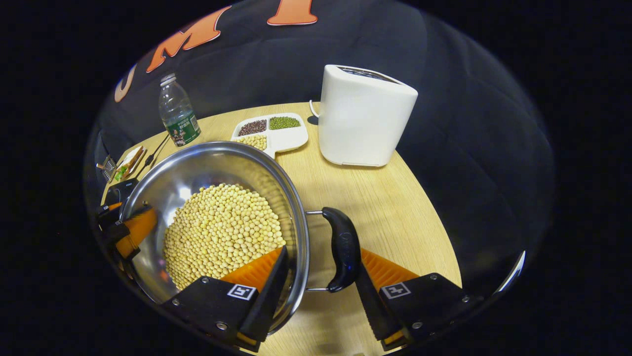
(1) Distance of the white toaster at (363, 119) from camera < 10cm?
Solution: no
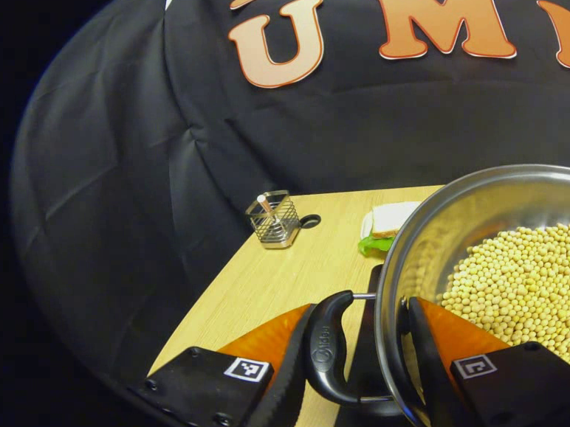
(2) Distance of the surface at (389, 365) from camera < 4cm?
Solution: no
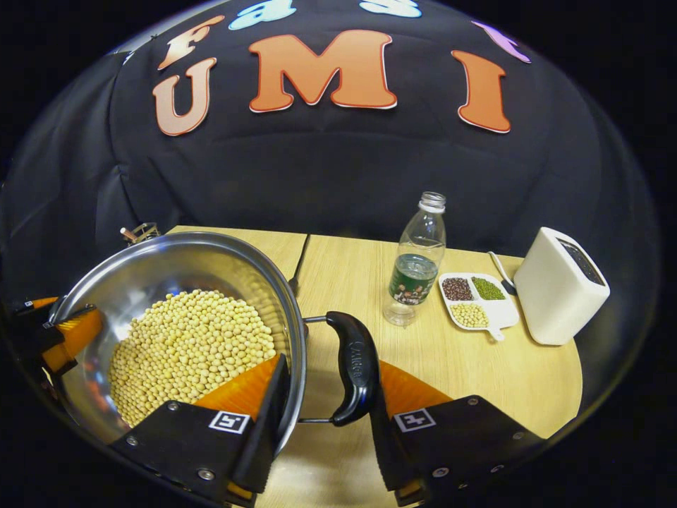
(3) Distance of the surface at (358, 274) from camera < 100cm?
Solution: yes
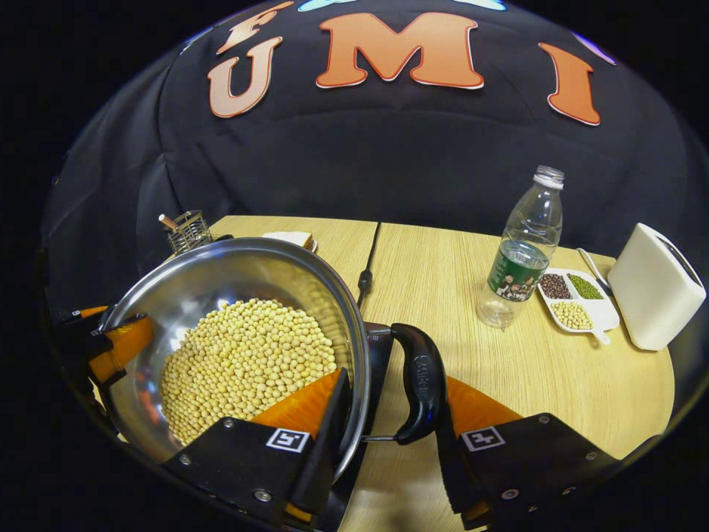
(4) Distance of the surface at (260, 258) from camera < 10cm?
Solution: no
